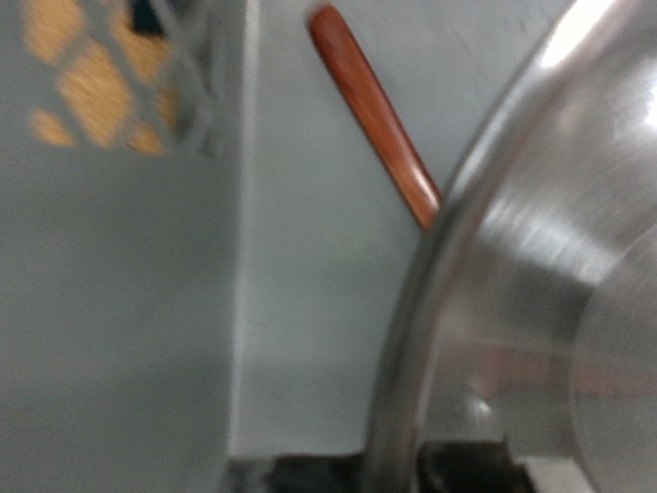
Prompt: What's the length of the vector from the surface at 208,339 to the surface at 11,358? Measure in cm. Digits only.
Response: 8

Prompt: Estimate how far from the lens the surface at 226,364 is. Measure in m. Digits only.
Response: 0.23

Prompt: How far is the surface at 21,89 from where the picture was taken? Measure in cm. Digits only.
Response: 13

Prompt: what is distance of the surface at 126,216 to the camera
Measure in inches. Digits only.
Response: 7

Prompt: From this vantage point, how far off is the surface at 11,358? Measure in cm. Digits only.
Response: 14

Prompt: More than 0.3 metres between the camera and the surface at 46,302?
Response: No

